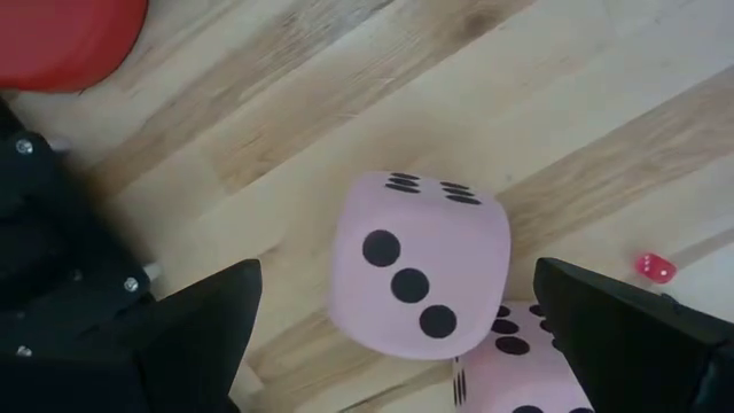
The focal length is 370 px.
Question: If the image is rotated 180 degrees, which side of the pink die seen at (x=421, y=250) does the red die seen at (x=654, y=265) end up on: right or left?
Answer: left

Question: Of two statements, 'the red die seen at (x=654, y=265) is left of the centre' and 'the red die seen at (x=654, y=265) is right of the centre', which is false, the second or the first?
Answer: the first

